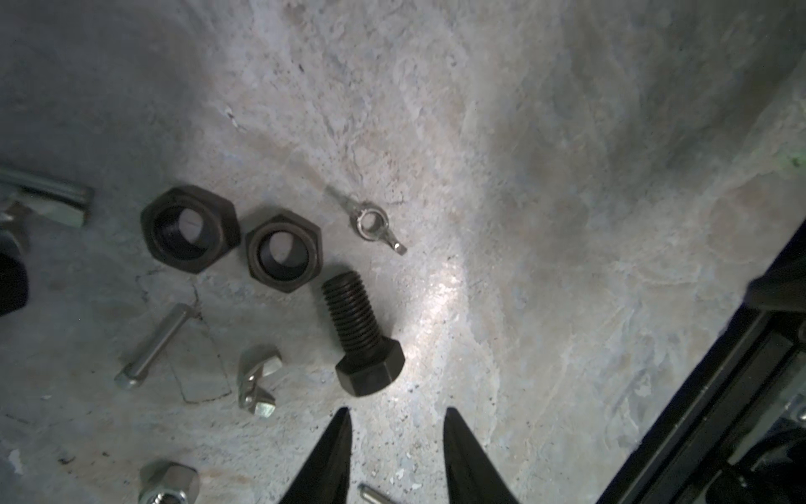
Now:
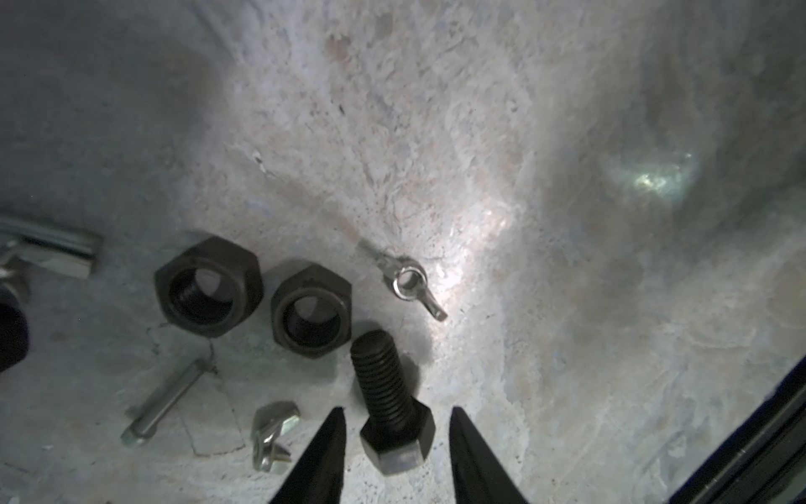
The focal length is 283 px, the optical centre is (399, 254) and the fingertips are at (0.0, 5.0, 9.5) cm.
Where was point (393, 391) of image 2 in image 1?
[363, 319]
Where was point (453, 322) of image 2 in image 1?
[417, 263]
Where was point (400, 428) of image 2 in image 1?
[370, 356]
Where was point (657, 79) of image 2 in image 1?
[578, 34]
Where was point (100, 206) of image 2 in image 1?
[91, 161]
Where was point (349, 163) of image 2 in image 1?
[311, 116]
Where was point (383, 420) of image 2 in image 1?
[354, 348]
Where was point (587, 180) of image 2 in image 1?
[525, 127]
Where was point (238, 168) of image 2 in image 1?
[213, 123]
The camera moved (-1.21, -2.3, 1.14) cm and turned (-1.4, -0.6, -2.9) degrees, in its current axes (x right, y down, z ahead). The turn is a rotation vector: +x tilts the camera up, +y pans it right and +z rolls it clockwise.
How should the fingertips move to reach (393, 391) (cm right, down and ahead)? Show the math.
In image 1: (363, 319)
Lens distortion: small
With the camera's turn undone = (363, 319) rotated by (1.4, 0.6, 2.9) degrees = (363, 310)
Disparity in y = 310 − 391 = -81 px
Pixels from centre = 310 − 254 = 56 px
Depth = (focal length × move down − pixels from centre × move ahead) / disparity = (283 × (-2.3) − 56 × 1.14) / (-81) = (-650.9 − 63.84) / (-81) = -714.74 / (-81) = 8.8 cm
Right of the camera ≈ -0.2 cm
Down from the camera ≈ 4.0 cm
Offset = (right, down, depth) − fingertips = (-0.2, 4.0, 8.8) − (0.0, 5.0, 9.5) = (-0.2, -1.0, -0.7) cm
Between the fingers? maybe
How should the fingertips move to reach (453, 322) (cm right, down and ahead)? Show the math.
In image 1: (417, 263)
Lens distortion: small
With the camera's turn undone = (417, 263) rotated by (1.4, 0.6, 2.9) degrees = (420, 257)
Disparity in y = 257 − 322 = -65 px
Pixels from centre = 257 − 254 = 3 px
Depth = (focal length × move down − pixels from centre × move ahead) / disparity = (283 × (-2.3) − 3 × 1.14) / (-65) = (-650.9 − 3.42) / (-65) = -654.32 / (-65) = 10.1 cm
Right of the camera = (x − centre x) × depth / focal length = (453 − 399) × 10.1 / 283 = 1.9 cm
Down from the camera = (y − centre y) × depth / focal length = (322 − 254) × 10.1 / 283 = 2.4 cm
Offset = (right, down, depth) − fingertips = (1.9, 2.4, 10.1) − (0.0, 5.0, 9.5) = (1.9, -2.6, 0.6) cm
Between the fingers? no
